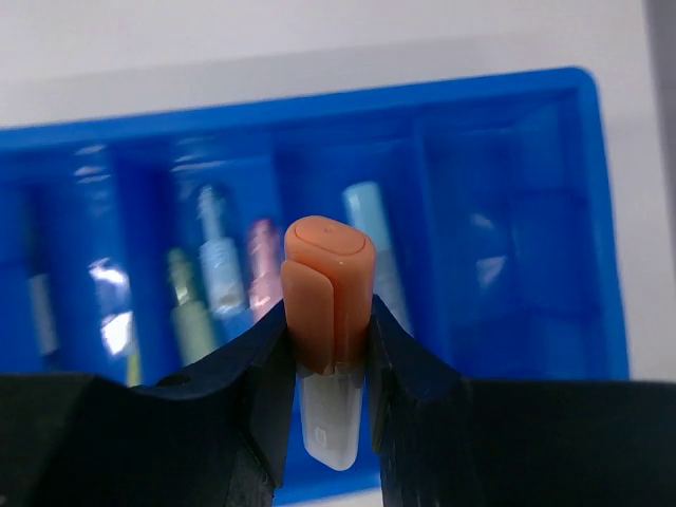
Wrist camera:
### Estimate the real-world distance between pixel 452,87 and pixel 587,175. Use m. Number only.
0.09

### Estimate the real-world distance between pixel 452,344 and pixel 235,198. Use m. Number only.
0.18

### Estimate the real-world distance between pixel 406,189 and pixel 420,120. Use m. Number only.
0.04

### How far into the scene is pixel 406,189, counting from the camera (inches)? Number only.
10

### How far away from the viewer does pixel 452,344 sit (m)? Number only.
0.29

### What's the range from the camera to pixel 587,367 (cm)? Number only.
24

